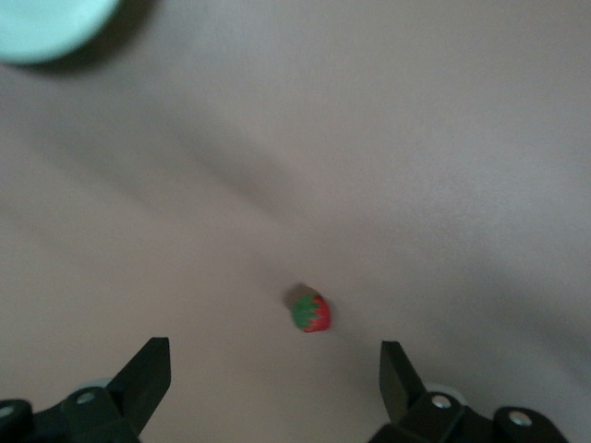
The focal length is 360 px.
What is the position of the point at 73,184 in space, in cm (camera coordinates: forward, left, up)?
(30.2, 19.2, 3.5)

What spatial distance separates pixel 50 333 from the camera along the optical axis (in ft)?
1.126

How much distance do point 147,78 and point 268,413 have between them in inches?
12.56

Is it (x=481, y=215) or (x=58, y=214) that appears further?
(x=58, y=214)

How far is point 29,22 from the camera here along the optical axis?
0.858 feet

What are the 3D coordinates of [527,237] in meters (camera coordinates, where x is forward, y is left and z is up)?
(0.286, -0.184, -0.010)

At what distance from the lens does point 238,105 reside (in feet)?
0.907

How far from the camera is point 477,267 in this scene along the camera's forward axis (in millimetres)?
295

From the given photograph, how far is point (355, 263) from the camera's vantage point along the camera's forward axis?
302mm

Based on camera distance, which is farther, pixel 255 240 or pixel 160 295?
pixel 160 295

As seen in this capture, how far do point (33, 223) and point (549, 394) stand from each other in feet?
1.597

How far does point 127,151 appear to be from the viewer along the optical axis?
29.2 cm

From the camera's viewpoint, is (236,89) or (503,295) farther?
(503,295)

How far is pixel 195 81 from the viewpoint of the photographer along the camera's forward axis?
274 millimetres

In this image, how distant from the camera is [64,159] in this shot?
0.975ft

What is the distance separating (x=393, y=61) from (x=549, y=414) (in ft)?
1.116
